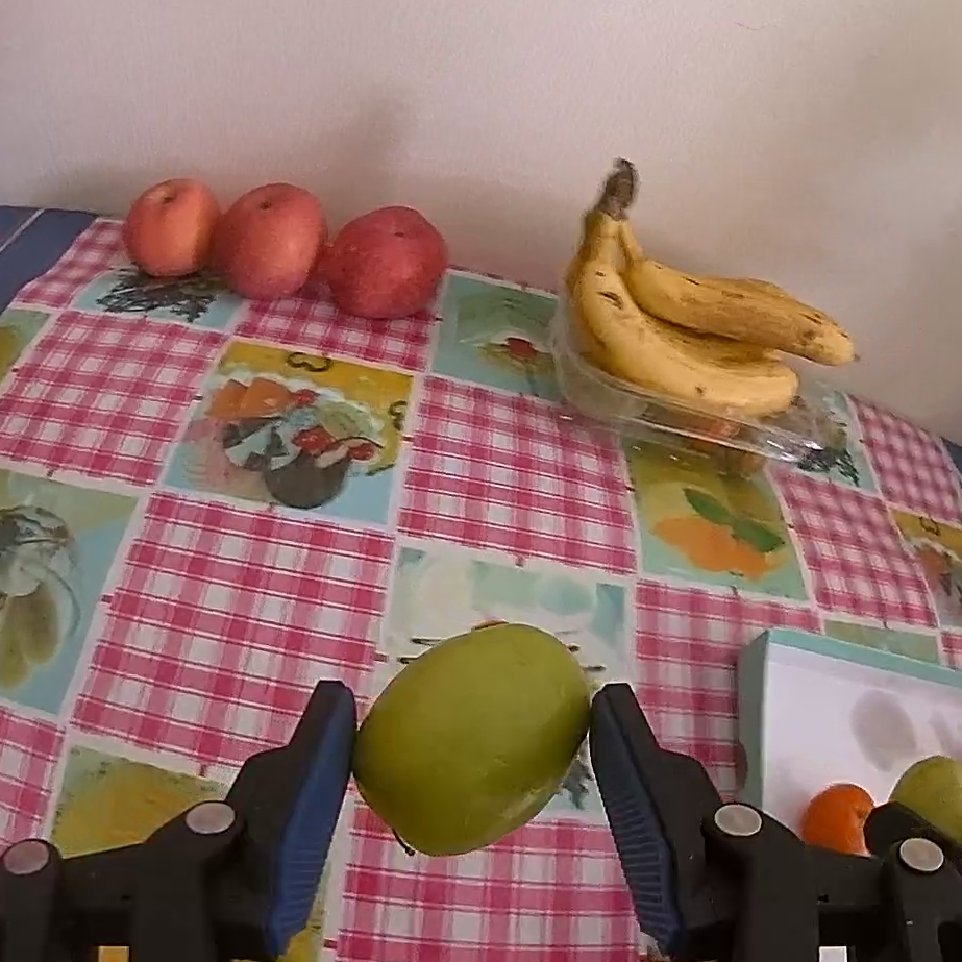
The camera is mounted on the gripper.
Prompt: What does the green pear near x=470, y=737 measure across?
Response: about 4.9 cm

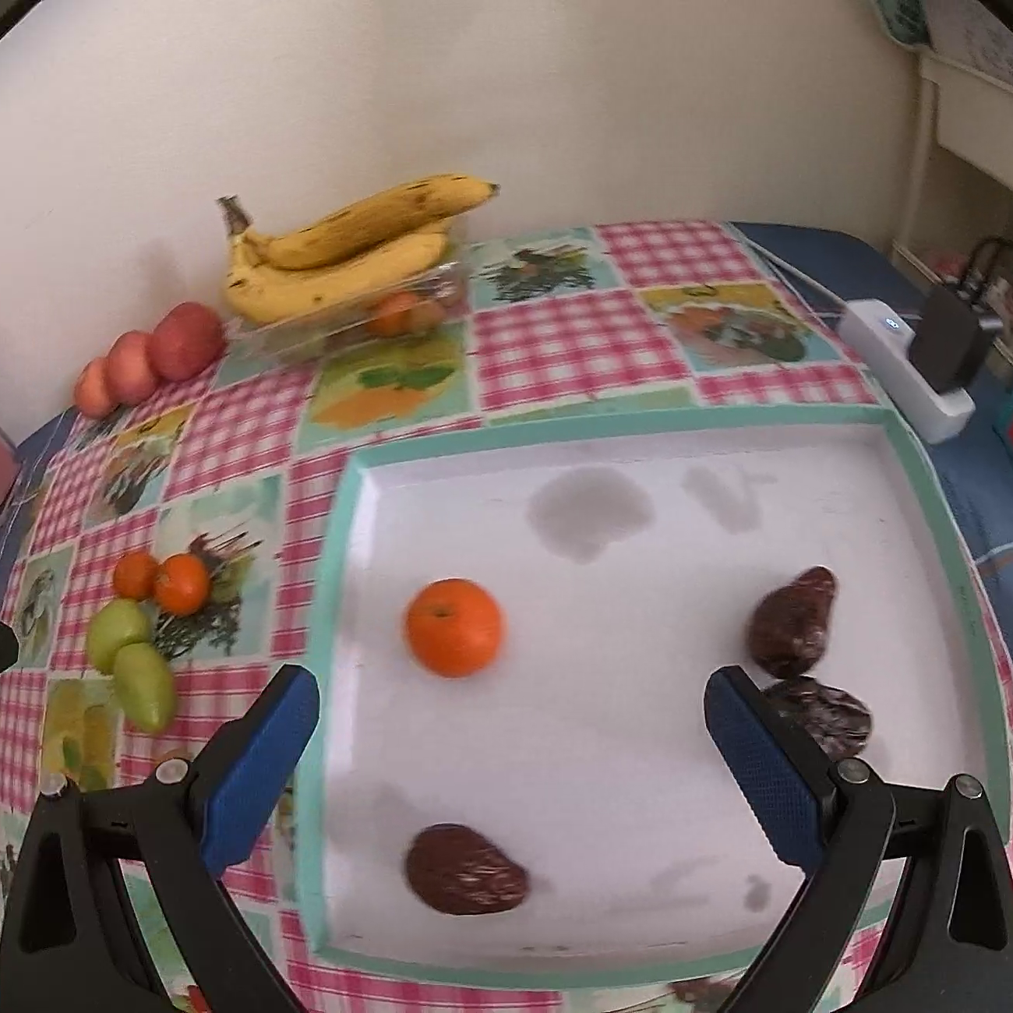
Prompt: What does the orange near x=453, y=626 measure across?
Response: about 3.9 cm

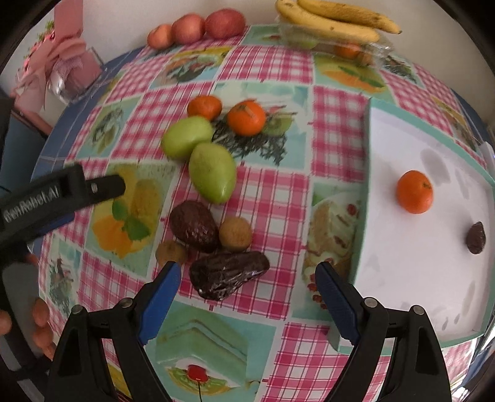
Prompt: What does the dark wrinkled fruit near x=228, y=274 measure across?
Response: about 2.8 cm

